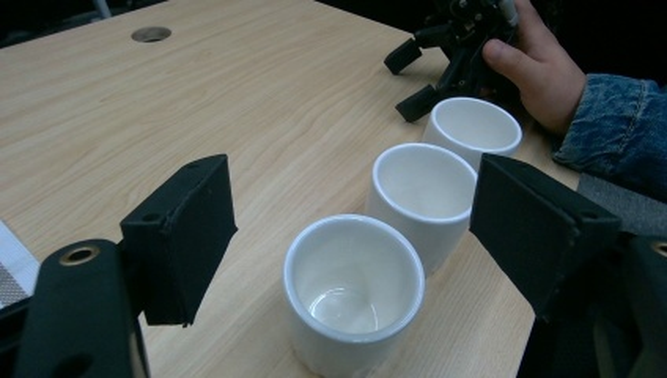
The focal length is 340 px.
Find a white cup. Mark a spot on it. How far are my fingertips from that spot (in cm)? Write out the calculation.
Where the fingertips would meet: pixel (348, 174), depth: about 10.8 cm
White cup: pixel (353, 274), depth: about 19.9 cm
Ahead = object depth - fingertip depth = 19.9 - 10.8 = 9.1 cm
Right of the fingertips: about 0.7 cm
Down from the fingertips: about 5.4 cm
Straight-line distance = sqrt(ahead^2 + right^2 + down^2) = sqrt(9.1^2 + 0.7^2 + 5.4^2) = 10.6 cm
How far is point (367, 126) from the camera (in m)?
0.340
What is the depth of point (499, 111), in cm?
24.8
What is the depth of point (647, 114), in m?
0.271
